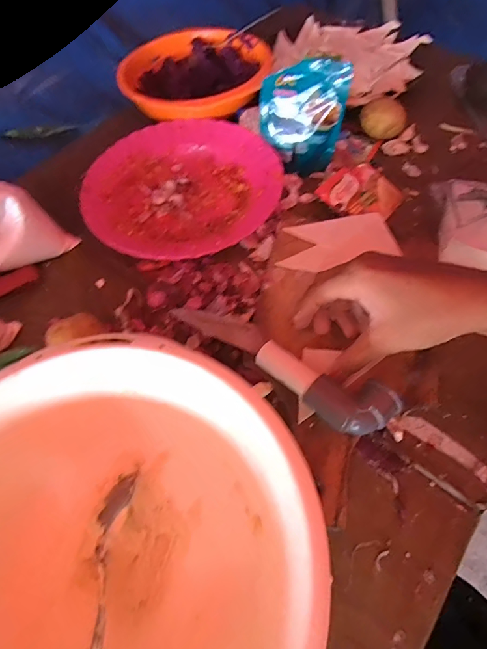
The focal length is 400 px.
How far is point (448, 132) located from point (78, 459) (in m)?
0.577

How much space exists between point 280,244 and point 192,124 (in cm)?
21.0

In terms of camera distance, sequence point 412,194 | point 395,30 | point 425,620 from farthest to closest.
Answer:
1. point 395,30
2. point 412,194
3. point 425,620

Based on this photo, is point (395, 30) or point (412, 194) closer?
point (412, 194)

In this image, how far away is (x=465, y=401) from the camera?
341 millimetres

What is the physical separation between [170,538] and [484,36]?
1.572 m

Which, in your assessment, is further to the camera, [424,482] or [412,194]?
[412,194]

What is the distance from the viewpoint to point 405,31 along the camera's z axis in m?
1.315

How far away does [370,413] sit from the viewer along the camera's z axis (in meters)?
0.293

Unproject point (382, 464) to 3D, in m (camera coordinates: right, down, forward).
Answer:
(0.109, 0.110, 0.315)

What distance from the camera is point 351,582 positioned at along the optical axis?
0.277m

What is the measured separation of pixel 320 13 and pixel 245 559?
1287 millimetres

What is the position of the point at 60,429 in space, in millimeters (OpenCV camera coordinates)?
(-134, 77, 296)

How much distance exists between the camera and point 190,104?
0.505 metres

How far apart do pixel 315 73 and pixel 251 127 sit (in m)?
0.110

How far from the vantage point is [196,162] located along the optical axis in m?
0.496

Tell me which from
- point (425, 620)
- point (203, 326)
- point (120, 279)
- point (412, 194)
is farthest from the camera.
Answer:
point (412, 194)

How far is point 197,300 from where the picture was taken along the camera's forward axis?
1.293 feet

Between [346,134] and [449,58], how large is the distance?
221 mm

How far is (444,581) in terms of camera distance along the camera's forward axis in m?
0.279

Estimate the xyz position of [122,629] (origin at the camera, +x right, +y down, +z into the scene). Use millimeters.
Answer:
(-78, 197, 260)

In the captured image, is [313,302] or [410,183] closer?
[313,302]

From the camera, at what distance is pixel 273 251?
0.418 m
